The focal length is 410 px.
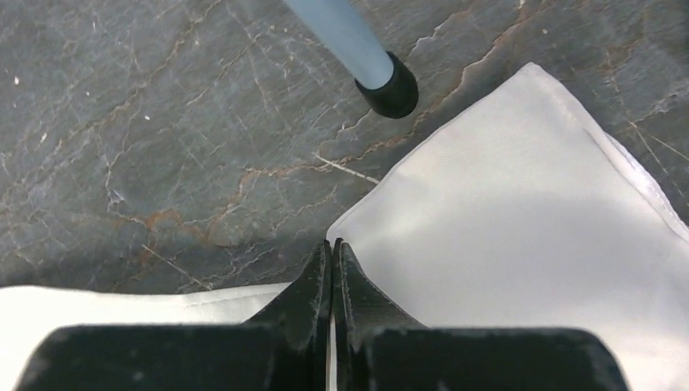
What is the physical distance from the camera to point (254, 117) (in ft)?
0.58

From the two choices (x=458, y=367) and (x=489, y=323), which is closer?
(x=458, y=367)

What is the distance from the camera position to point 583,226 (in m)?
0.17

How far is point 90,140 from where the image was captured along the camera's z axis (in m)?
0.18

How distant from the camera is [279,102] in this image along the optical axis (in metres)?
0.17

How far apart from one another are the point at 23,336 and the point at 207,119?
0.14 metres

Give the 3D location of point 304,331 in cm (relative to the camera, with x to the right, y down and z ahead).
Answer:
(-0.7, 2.4, 7.3)

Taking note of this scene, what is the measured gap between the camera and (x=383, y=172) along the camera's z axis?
174 millimetres

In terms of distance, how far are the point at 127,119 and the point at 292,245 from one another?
0.301ft

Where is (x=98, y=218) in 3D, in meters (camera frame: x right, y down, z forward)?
(-0.113, 0.010, 0.185)

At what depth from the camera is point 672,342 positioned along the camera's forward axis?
168 millimetres

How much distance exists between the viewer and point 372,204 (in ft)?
0.57

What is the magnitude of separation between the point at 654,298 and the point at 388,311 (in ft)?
0.47

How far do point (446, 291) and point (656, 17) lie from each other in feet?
0.45

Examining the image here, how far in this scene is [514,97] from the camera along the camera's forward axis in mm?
166

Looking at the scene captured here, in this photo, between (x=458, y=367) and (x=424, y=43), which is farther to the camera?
(x=424, y=43)

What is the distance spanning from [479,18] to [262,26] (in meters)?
0.09

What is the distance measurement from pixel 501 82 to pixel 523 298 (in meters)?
0.09

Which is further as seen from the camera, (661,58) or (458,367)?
(661,58)

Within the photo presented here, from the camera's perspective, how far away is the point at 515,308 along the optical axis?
0.17 m

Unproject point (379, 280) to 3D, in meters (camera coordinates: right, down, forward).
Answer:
(0.015, 0.037, 0.179)
